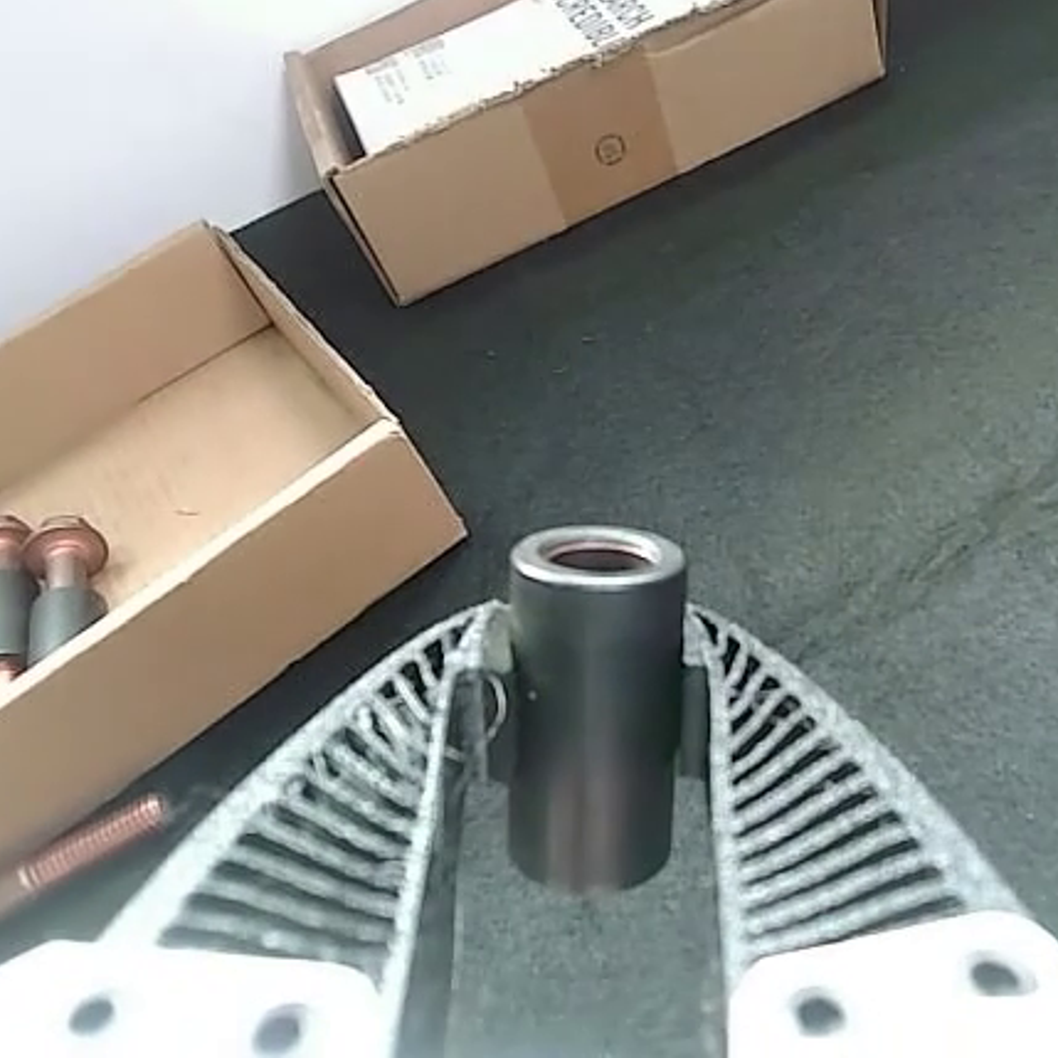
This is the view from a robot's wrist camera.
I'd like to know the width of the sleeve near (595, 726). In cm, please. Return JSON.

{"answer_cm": 1.9}

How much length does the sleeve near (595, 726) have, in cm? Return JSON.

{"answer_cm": 4.1}

